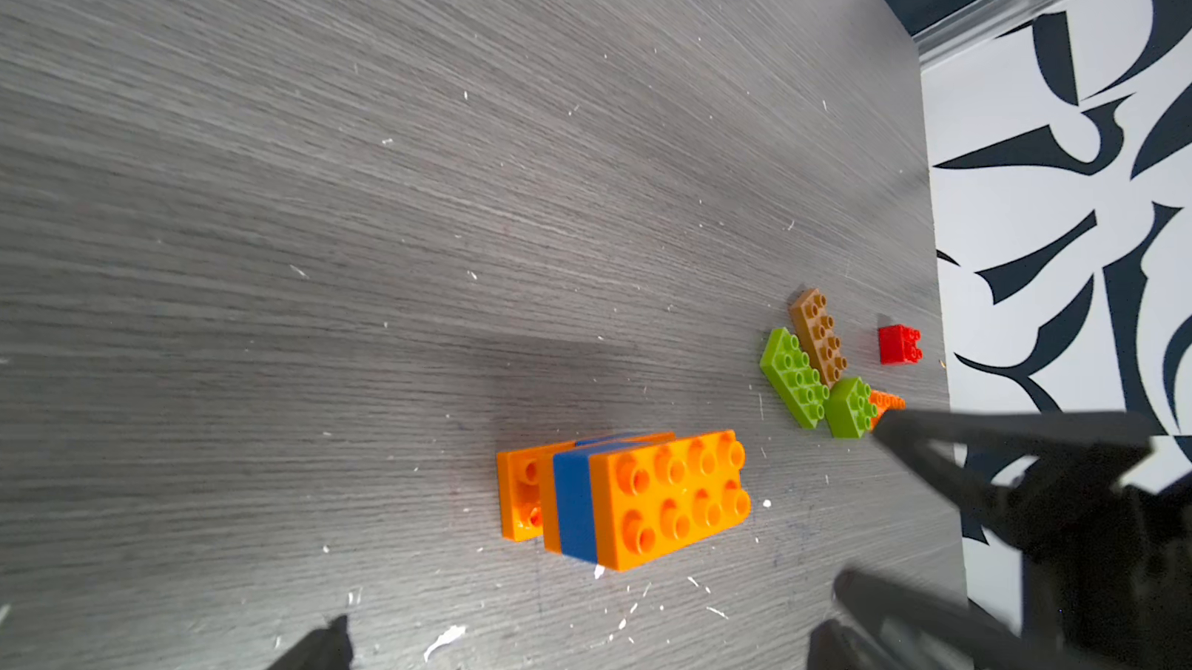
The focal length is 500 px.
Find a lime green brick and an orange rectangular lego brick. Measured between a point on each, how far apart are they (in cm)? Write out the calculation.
Lime green brick: at (797, 383), depth: about 32.4 cm
Orange rectangular lego brick: at (551, 500), depth: about 16.4 cm
Offset in the image plane: about 16.0 cm
Depth offset = 32.4 - 16.4 = 16.0 cm
Total distance = sqrt(offset in the image plane^2 + depth offset^2) = sqrt(16.0^2 + 16.0^2) = 22.6 cm
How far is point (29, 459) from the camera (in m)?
0.120
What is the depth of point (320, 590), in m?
0.156
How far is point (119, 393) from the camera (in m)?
0.131
